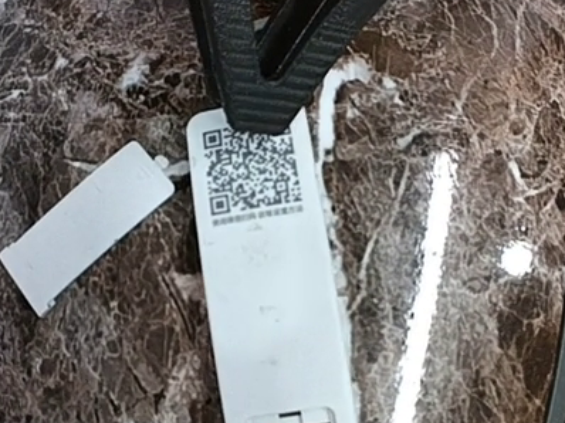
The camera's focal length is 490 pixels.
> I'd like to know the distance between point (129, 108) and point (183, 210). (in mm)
43 millimeters
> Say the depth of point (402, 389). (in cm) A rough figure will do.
14 centimeters
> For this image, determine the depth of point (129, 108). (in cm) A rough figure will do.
16 centimeters
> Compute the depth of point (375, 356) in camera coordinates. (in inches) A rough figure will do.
6 inches
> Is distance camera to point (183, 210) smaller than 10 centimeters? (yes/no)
no
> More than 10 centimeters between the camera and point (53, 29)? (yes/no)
yes
